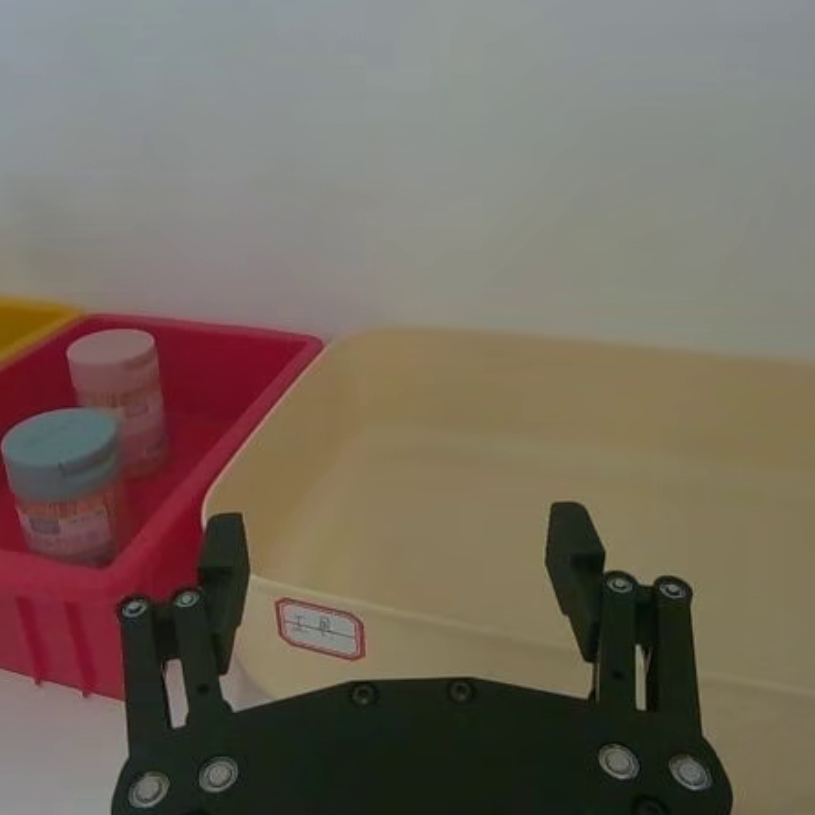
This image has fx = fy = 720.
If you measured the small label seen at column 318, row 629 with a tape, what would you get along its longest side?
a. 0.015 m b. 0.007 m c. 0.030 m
c
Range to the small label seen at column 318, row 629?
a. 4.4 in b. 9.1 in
b
